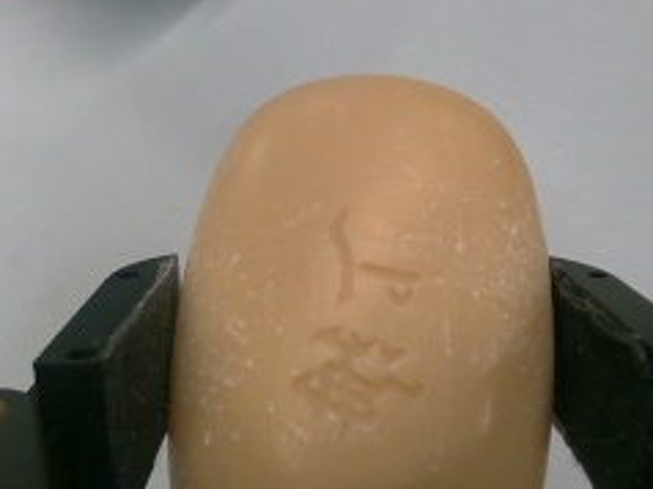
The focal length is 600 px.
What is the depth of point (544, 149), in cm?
19.8
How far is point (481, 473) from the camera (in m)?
0.076
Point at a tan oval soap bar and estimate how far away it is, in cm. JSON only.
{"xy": [363, 350], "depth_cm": 7.5}
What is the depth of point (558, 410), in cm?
9.5
